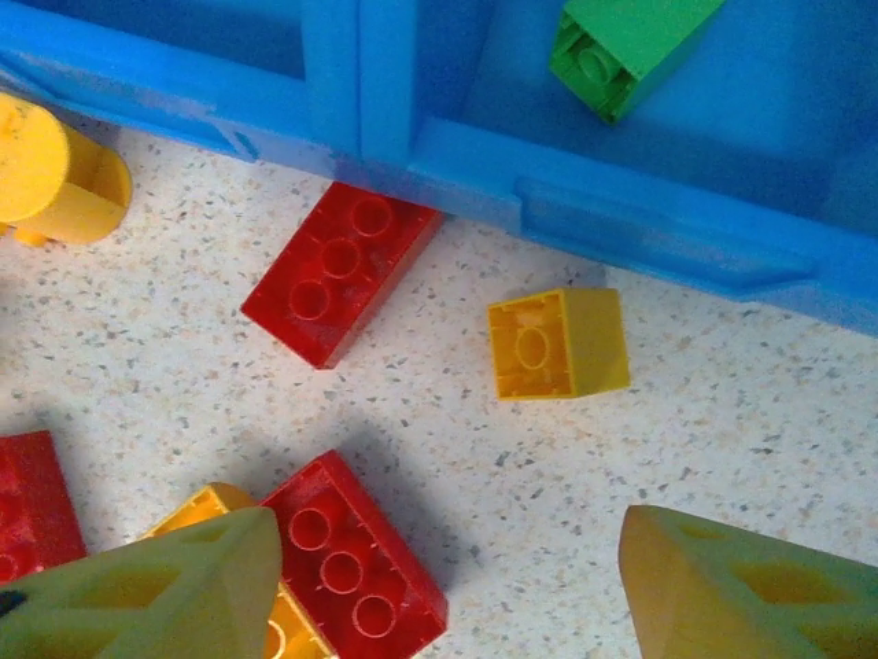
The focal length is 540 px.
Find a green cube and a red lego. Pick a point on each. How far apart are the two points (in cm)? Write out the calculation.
Green cube: at (618, 48), depth: about 14.8 cm
Red lego: at (351, 573), depth: about 16.3 cm
Offset across the image: about 17.0 cm
Depth offset = 16.3 - 14.8 = 1.5 cm
Total distance = sqrt(offset across the image^2 + depth offset^2) = sqrt(17.0^2 + 1.5^2) = 17.1 cm
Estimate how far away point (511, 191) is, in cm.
13.1
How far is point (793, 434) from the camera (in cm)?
17.6
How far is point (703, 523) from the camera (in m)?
0.081
